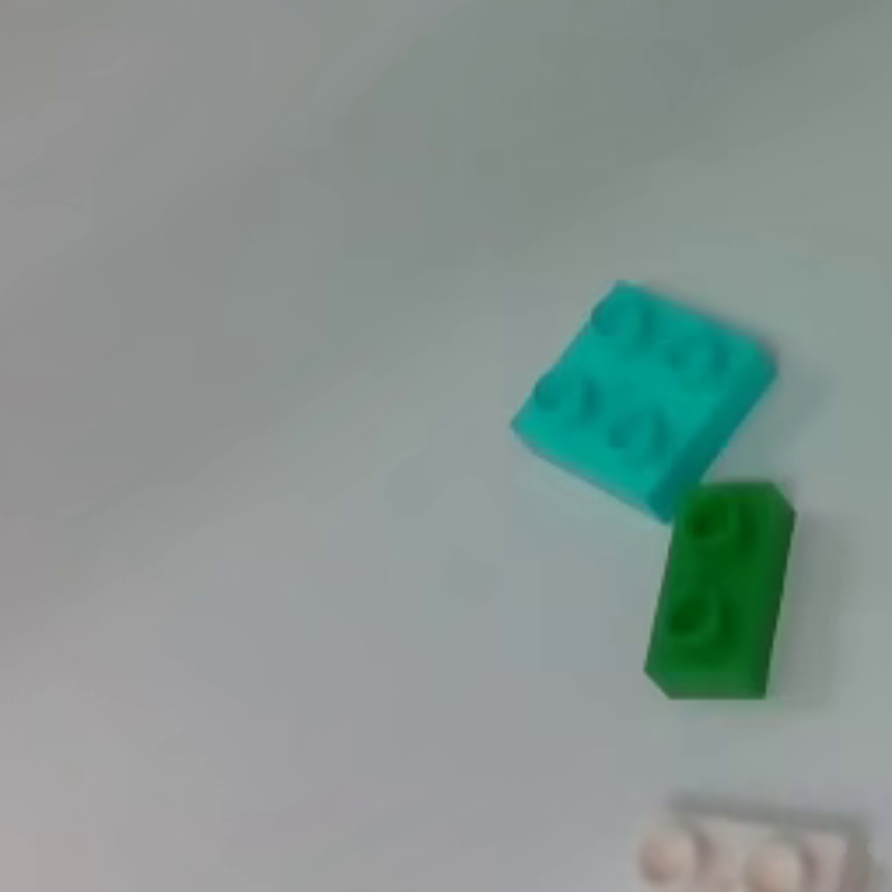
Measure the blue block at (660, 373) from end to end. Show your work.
Real span ≈ 3.2 cm
Opposite edges: (587, 476), (701, 317)
Span in pixels = √((701 - 587)² + (476 - 317)²) = 196 px
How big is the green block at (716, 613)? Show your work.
Real span ≈ 3.3 cm
Opposite edges: (702, 698), (739, 485)
Span in pixels = √((739 - 702)² + (698 - 485)²) = 216 px
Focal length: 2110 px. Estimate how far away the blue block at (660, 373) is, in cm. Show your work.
Distance = focal length · real span / span in pixels = 2110 · 3.2 / 196 = 34.4 cm
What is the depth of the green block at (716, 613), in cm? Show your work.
Distance = focal length · real span / span in pixels = 2110 · 3.3 / 216 = 32.2 cm
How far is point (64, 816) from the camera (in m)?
0.34
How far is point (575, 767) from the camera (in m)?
0.31
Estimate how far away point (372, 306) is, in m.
0.38
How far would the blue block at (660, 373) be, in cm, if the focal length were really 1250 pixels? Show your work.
Distance = focal length · real span / span in pixels = 1250 · 3.2 / 196 = 20.4 cm
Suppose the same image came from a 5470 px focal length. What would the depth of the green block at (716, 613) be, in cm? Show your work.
Distance = focal length · real span / span in pixels = 5470 · 3.3 / 216 = 83.6 cm
